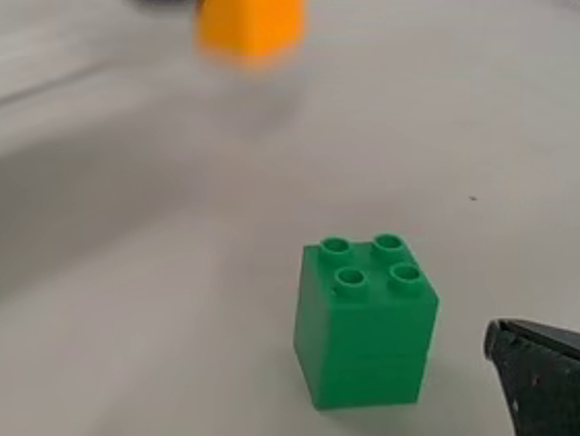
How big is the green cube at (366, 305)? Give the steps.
Physical size ≈ 4.8 cm
Opposite edges: (366, 242), (366, 406)
Size in the image = 406 − 242 = 164 px
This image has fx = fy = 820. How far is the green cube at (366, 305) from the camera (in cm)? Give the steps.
Depth = focal length × physical size ÷ size in the image = 820 × 4.8 ÷ 164 = 24.0 cm
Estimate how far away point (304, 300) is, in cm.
24.5
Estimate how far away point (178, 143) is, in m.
0.387
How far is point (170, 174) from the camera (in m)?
0.360
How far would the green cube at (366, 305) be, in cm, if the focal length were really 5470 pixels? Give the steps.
Depth = focal length × physical size ÷ size in the image = 5470 × 4.8 ÷ 164 = 160.1 cm
